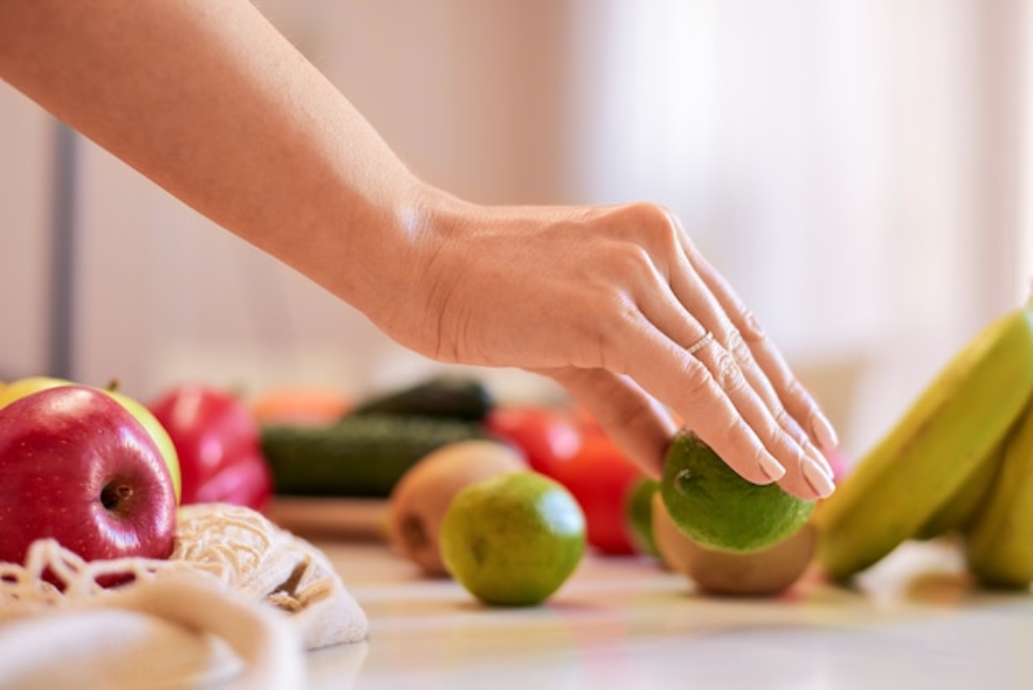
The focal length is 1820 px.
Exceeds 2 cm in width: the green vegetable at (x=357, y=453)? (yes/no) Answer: yes
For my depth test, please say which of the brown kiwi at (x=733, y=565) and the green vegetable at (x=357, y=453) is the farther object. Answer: green vegetable
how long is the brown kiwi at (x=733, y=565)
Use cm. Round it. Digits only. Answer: 6
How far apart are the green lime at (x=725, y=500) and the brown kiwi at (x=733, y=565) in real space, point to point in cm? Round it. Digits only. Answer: 9
